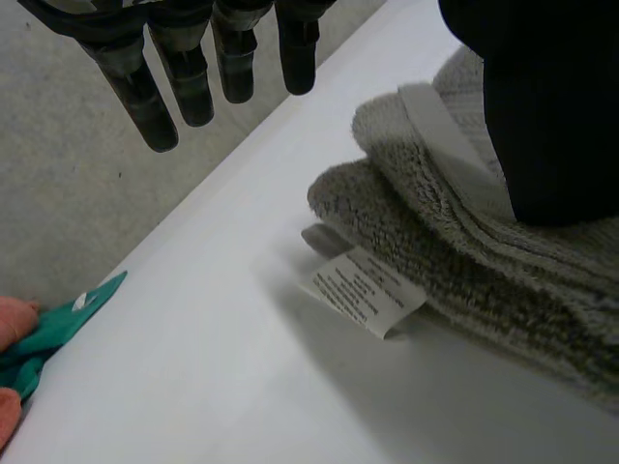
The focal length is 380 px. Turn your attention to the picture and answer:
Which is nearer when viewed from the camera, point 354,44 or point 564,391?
point 564,391

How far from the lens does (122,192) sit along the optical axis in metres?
0.624

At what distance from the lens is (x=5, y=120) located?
54.1 centimetres

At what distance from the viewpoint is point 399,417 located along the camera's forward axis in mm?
123

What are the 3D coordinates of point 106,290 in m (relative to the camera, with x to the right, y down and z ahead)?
(-0.293, 0.080, 0.544)

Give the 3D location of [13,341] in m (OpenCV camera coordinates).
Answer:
(-0.354, 0.127, 0.447)

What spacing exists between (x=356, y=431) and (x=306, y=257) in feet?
0.389

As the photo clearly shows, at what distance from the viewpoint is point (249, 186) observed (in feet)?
1.423

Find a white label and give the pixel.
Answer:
(363,291)

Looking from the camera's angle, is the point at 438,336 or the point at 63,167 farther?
the point at 63,167

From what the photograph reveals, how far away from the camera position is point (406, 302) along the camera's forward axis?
0.150 metres

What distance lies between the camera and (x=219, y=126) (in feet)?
2.169

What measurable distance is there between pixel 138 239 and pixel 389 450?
2.050 ft

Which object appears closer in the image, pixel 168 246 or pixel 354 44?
pixel 168 246

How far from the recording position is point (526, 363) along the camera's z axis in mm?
108

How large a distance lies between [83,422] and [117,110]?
1.576 ft

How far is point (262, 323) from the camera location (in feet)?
0.703

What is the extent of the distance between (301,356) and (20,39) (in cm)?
62.8
